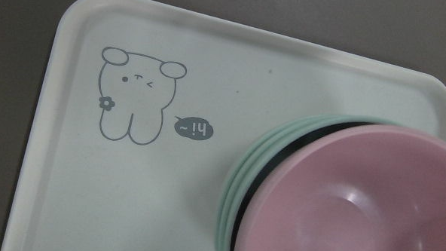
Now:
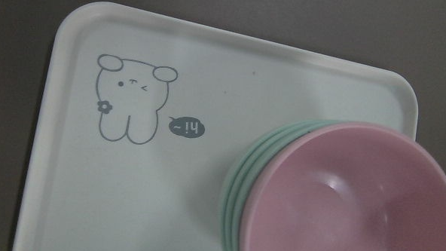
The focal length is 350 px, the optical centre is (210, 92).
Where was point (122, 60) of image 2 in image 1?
[128, 54]
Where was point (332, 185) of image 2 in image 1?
[354, 201]
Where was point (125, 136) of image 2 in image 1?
[127, 136]
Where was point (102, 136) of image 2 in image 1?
[103, 134]
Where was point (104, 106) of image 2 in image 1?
[106, 103]
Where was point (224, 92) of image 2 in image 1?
[237, 91]
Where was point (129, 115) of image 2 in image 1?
[133, 113]
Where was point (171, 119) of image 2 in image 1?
[177, 119]
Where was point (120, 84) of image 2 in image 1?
[125, 79]
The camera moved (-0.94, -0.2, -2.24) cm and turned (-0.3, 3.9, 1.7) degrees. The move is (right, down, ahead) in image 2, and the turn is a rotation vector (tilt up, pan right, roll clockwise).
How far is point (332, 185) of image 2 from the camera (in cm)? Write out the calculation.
Match in image 1: (354, 201)
Lens distortion: small
Corrected for the turn = (354, 201) rotated by (0.3, -3.9, -1.7) degrees = (330, 192)
Parallax in y = 192 - 185 = 7 px, too small to triangulate
Depth: about 26.7 cm
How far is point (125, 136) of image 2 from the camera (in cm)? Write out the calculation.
Match in image 1: (127, 136)
Lens distortion: small
Corrected for the turn = (127, 136) rotated by (0.3, -3.9, -1.7) degrees = (103, 138)
Parallax in x = 103 - 125 = -22 px
Pixels from centre = 103 - 210 = -107 px
Depth = (focal length * move right - pixels from centre * move ahead) / parallax = (350 * (-0.94) - (-107) * (-2.24)) / (-22) = (-329 - 239.68) / (-22) = -568.68 / (-22) = 25.8 cm
